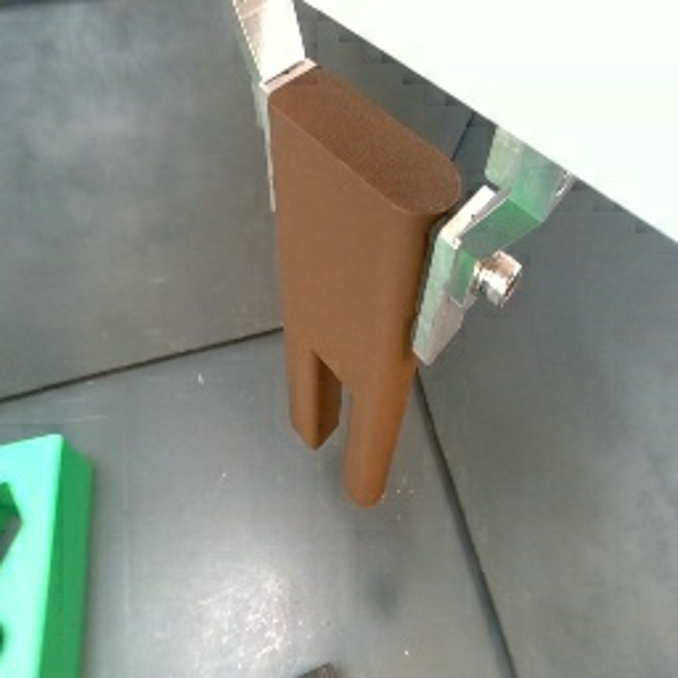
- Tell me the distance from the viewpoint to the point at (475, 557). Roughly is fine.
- Approximately 31 cm.
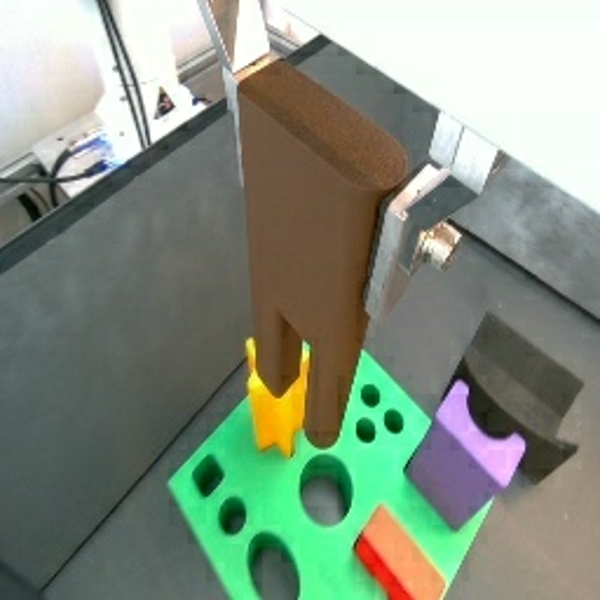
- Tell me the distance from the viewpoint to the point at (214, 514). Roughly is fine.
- Approximately 35 cm.
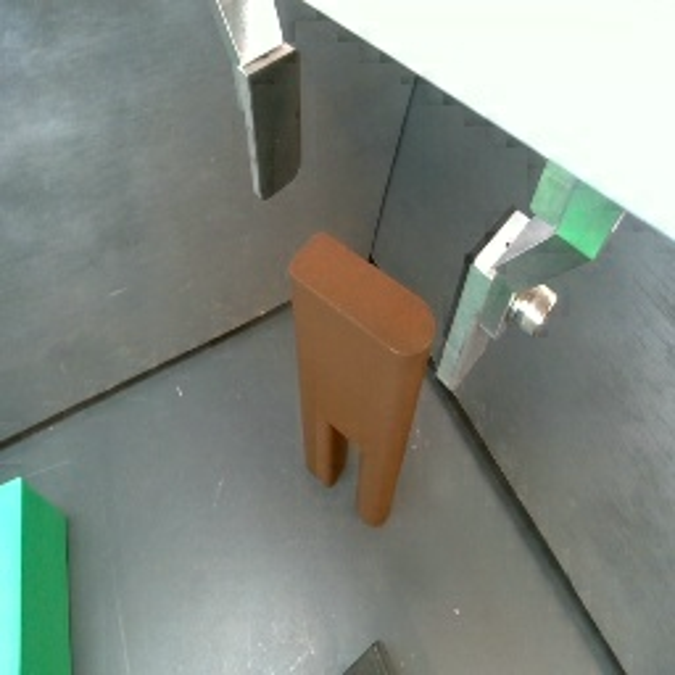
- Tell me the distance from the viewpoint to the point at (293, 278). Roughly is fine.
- Approximately 17 cm.
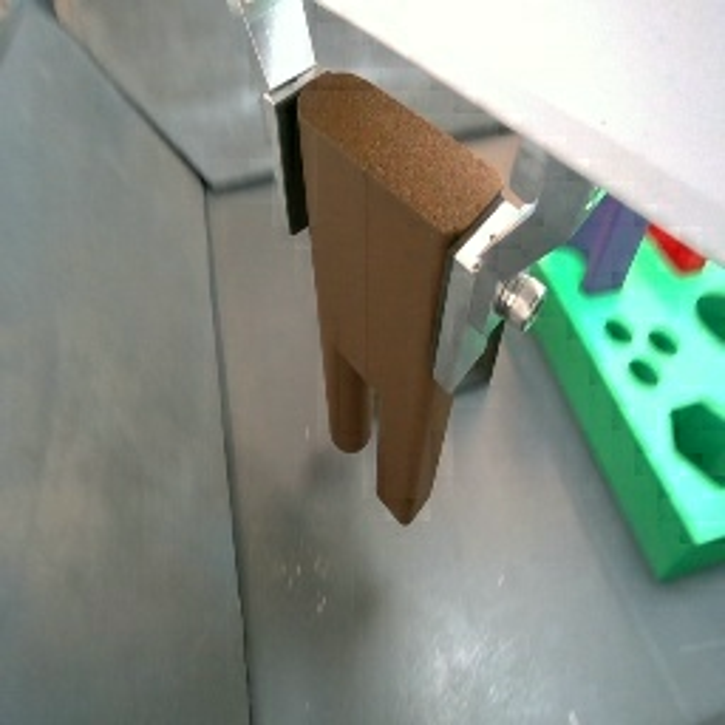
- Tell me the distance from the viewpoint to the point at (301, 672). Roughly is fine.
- Approximately 28 cm.
